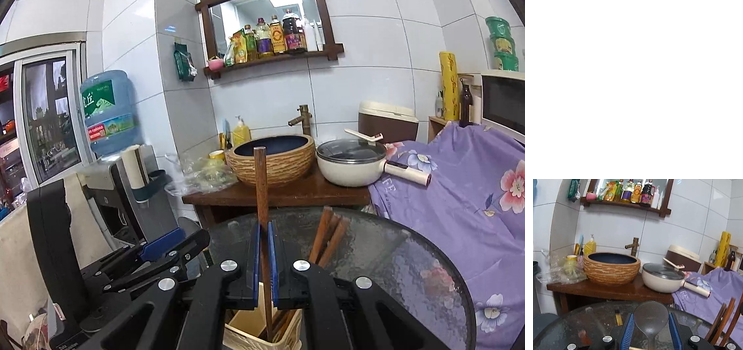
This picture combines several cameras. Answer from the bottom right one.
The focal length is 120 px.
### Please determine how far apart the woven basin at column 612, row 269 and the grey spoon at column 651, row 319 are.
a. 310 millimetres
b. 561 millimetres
b

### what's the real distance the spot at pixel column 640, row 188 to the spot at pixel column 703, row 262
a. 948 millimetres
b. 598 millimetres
a

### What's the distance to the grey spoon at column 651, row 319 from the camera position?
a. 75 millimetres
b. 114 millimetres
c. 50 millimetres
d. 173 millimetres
b

